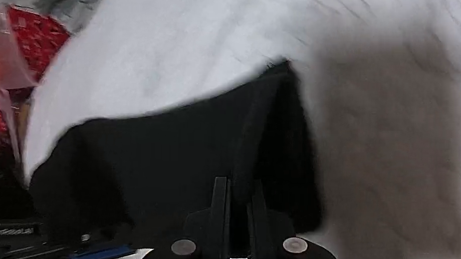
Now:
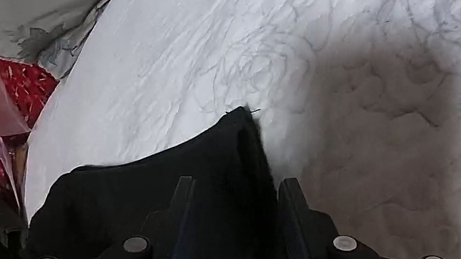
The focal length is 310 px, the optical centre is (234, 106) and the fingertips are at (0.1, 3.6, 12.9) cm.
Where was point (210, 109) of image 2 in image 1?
[247, 61]
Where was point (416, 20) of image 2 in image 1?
out of view
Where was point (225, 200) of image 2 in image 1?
[261, 156]
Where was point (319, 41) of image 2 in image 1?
[375, 0]
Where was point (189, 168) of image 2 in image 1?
[222, 121]
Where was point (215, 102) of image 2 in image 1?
[254, 54]
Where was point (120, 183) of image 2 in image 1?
[137, 136]
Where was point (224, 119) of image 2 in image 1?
[265, 72]
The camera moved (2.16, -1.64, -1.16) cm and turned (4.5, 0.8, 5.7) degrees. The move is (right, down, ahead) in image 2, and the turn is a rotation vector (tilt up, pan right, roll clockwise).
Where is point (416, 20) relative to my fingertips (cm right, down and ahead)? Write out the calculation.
In image 1: out of view, so can't triangulate
Depth by eye ≈ 12.7 cm
Right of the camera ≈ 8.8 cm
Down from the camera ≈ -4.1 cm
From the fingertips = (right, down, depth) - fingertips = (8.8, -4.1, 12.7) - (0.1, 3.6, 12.9) = (8.7, -7.7, -0.2) cm
Is that point where the fingertips would close? no
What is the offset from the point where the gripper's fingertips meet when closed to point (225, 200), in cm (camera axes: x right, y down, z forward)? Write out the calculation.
In image 1: (261, 156)
Lens distortion: small
Without the rotation = (261, 156) rotated by (-4.5, -0.8, -5.7) degrees = (263, 178)
Disparity in x = 263 - 225 = 38 px
Pixels from centre = 263 - 234 = 29 px
Depth = (focal length · move right - pixels from centre · move ahead) / disparity = (310 · 2.16 - 29 · (-1.16)) / 38 = (669.6 - (-33.64)) / 38 = 703.24 / 38 = 18.5 cm
Right of the camera ≈ -0.6 cm
Down from the camera ≈ 5.8 cm
From the fingertips = (right, down, depth) - fingertips = (-0.6, 5.8, 18.5) - (0.1, 3.6, 12.9) = (-0.7, 2.2, 5.6) cm
Is that point where the fingertips would close? no
